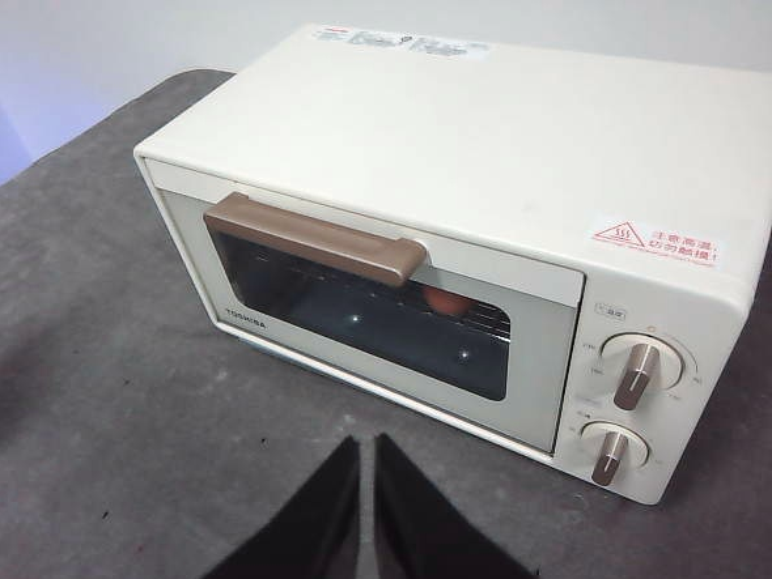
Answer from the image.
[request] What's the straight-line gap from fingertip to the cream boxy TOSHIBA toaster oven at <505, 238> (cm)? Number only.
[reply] 18
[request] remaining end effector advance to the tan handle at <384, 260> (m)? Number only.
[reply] 0.19
